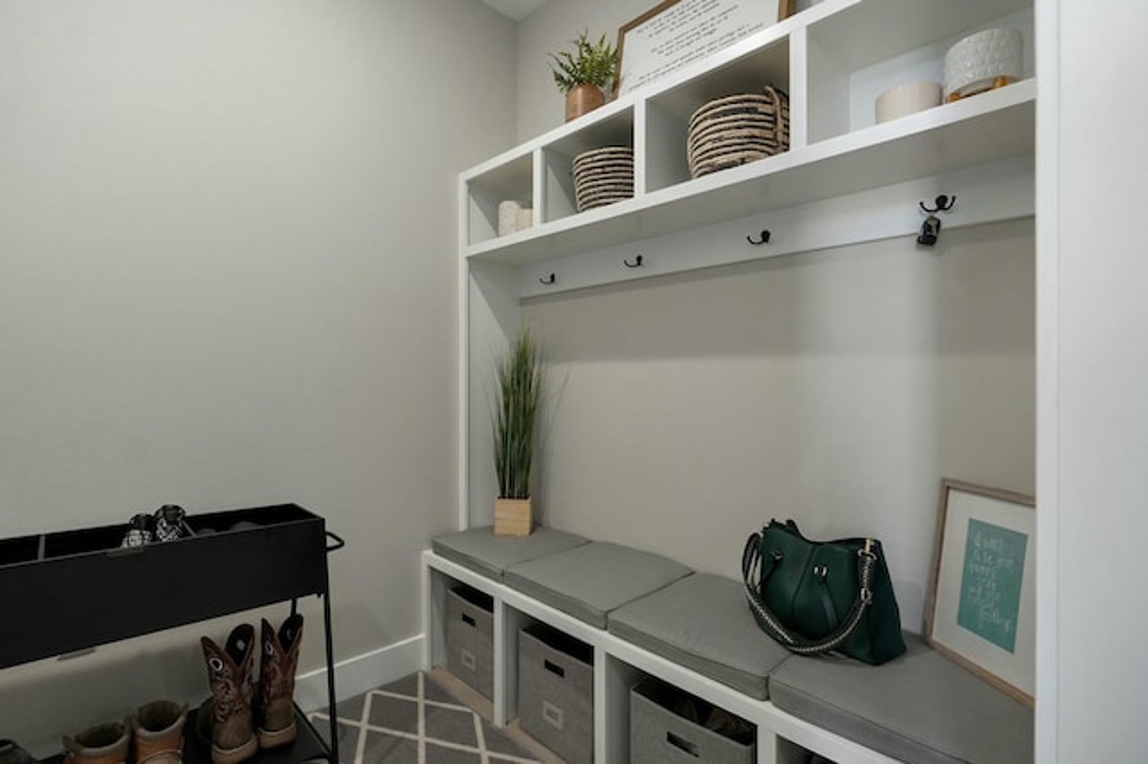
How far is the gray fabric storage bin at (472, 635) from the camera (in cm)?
194.5
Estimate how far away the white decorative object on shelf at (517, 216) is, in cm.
204.9
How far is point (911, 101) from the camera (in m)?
1.167
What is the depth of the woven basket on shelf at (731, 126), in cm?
135.0
